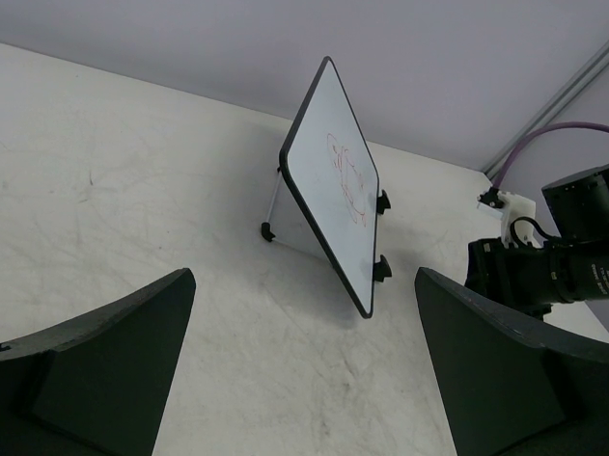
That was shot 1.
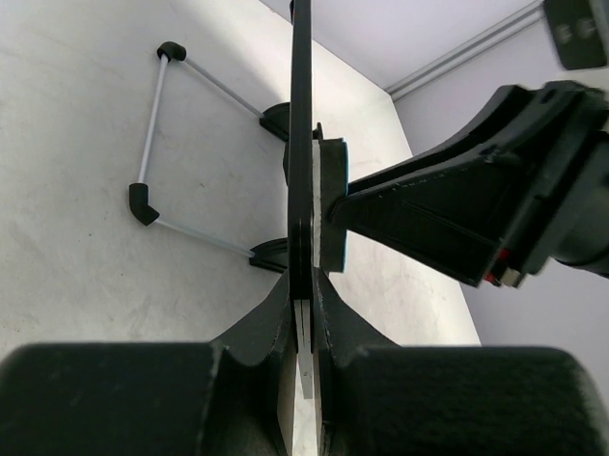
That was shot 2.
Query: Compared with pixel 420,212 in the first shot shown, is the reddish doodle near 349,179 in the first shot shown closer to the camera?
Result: yep
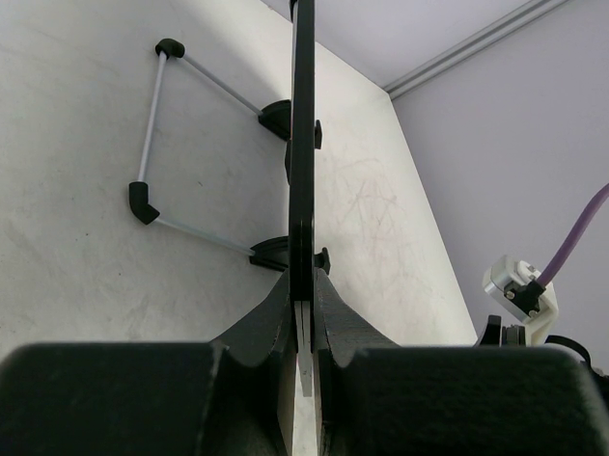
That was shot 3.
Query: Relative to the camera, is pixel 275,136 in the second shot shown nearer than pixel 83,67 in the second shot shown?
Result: nope
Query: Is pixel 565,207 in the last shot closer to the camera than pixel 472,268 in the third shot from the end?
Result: nope
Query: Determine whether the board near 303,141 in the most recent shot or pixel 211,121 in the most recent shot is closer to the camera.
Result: the board near 303,141 in the most recent shot
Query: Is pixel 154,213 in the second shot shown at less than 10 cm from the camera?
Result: nope
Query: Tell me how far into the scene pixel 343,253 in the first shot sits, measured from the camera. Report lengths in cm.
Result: approximately 37.3 cm
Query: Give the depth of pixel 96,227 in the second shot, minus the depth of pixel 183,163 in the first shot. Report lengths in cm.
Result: -27.5 cm
